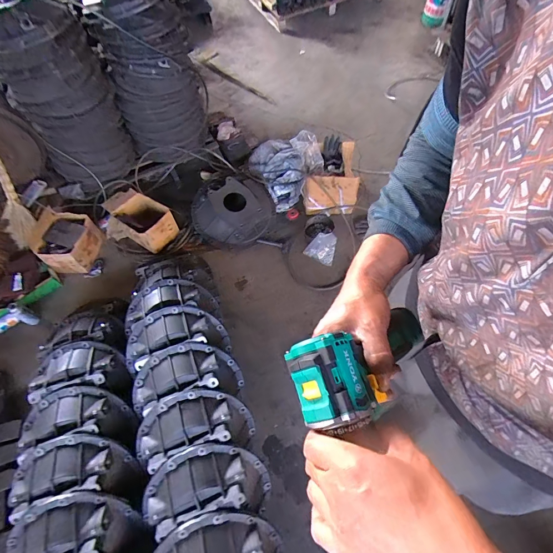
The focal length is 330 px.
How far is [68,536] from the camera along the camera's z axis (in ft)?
2.875

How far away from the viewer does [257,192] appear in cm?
173.2

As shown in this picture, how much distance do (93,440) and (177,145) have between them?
1.518 meters

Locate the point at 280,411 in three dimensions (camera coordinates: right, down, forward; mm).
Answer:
(16, 528, 1279)

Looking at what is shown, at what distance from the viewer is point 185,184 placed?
2.012 meters

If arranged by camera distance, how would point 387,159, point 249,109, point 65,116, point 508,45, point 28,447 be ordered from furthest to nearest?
point 249,109 → point 387,159 → point 65,116 → point 28,447 → point 508,45

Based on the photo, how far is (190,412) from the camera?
103.0 cm

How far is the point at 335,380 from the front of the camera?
0.910ft

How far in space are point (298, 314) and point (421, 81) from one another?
1.884m

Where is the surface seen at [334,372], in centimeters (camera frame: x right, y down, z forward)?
(4.9, 8.2, 27.8)

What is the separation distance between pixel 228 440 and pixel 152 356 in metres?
0.383

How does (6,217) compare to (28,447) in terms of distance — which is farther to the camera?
(6,217)

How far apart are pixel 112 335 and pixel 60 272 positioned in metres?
0.582

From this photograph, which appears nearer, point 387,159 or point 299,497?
point 299,497

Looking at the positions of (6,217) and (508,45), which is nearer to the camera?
(508,45)

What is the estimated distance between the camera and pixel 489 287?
9.78 inches

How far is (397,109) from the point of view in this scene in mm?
2152

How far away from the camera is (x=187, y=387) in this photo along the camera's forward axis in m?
1.077

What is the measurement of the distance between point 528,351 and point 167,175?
1991 millimetres

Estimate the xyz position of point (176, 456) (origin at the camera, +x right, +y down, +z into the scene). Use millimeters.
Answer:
(-296, 532, 968)

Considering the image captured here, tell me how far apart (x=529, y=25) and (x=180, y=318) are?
3.890ft

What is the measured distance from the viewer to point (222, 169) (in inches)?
73.11

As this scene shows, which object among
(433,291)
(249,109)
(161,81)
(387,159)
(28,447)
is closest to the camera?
(433,291)
